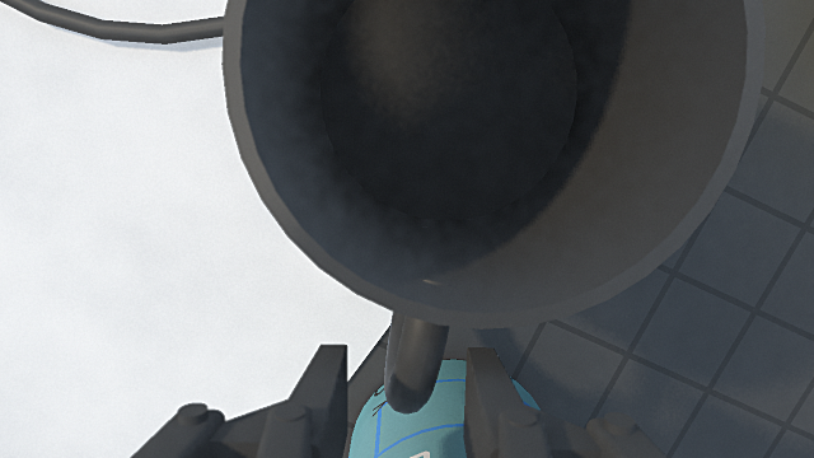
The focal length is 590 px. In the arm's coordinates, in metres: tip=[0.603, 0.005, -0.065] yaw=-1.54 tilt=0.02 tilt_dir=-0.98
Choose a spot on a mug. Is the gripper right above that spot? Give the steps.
Mug: at (489, 148)
Where the gripper would land: (405, 370)
Gap right in the image ≈ 0.028 m
Gap up in the image ≈ 0.049 m
Image right, in the arm's axes = (cos(yaw), sin(yaw)) = (cos(-1.54), sin(-1.54)) = (0.031, -1.000)
Image up, in the arm's axes = (-sin(yaw), cos(yaw)) = (1.000, 0.031)
Move = gap right × image right + gap up × image up = 0.028 × (0.031, -1.000) + 0.049 × (1.000, 0.031) = (0.050, -0.026) m
Target = tip + move = (0.603, 0.005) + (0.050, -0.026) = (0.653, -0.021) m
Distance to move = √(0.050² + (-0.026)²) = 0.056 m
Lined up (within 0.02 m)? 0.056 ≥ 0.02, so no
